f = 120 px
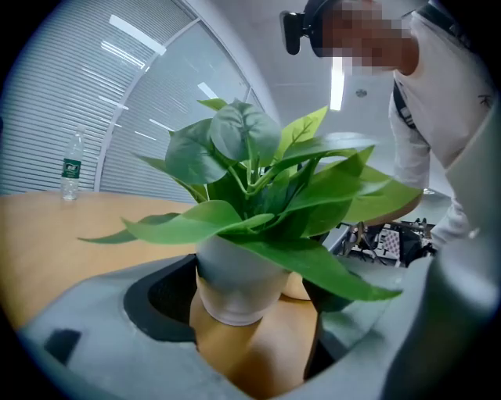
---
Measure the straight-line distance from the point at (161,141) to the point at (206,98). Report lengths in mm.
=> 583 mm.
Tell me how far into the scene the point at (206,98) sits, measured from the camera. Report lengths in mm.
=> 835 mm.
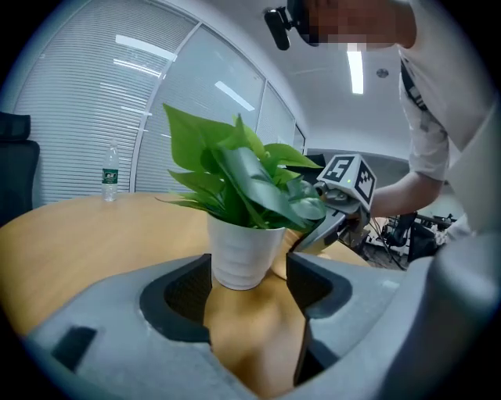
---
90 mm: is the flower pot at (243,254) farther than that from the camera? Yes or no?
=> Yes.
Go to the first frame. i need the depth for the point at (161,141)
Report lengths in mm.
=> 641 mm.
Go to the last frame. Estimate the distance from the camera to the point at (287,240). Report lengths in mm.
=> 154 mm.
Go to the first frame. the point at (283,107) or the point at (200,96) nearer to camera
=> The point at (200,96).
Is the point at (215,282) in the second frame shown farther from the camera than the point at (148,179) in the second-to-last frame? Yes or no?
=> No.
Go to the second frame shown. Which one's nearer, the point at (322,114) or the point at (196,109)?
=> The point at (196,109).
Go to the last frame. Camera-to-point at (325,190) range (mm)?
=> 189 mm.
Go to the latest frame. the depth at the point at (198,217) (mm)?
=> 368 mm.
